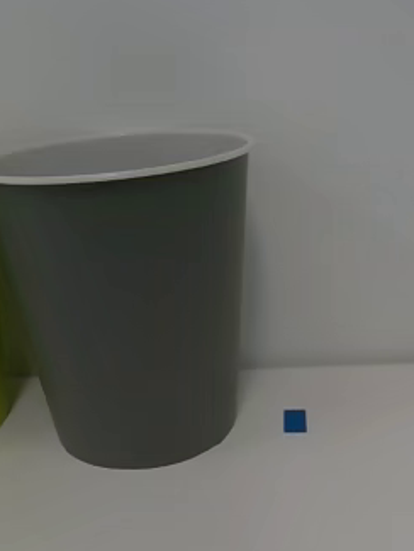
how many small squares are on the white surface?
just one

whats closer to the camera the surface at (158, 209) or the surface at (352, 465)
the surface at (158, 209)

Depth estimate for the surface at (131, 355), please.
around 46.9 centimeters

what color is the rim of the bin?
the rim is white or light gray.

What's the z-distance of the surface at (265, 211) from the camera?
around 62.2 centimeters

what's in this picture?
a dark gray round bin with a pale rim stands on a white surface next to a small blue square, with part of something yellow-green at the left edge.

